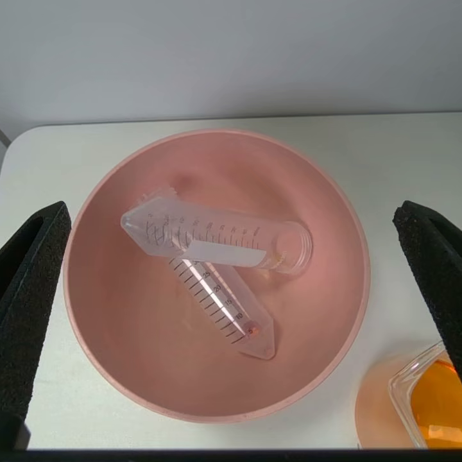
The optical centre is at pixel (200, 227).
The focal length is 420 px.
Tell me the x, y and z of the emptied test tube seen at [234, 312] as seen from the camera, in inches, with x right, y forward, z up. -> (0.7, 8.9, -1.8)
